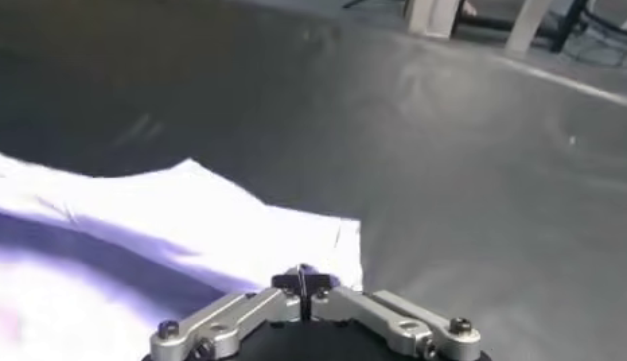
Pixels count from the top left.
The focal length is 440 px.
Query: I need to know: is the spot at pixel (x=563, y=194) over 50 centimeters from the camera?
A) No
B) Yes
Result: A) No
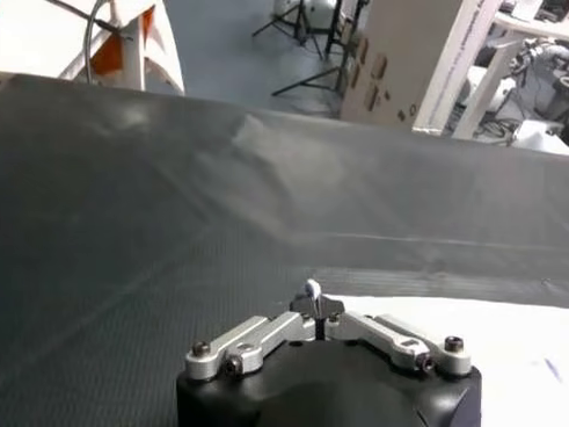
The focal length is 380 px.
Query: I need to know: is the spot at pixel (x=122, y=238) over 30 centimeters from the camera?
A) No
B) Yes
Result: A) No
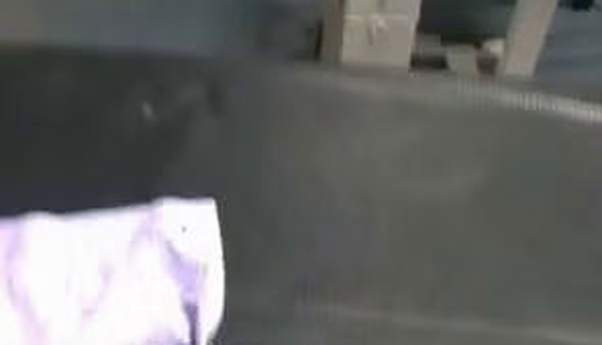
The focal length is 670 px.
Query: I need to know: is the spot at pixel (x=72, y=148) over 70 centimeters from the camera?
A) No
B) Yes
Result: A) No
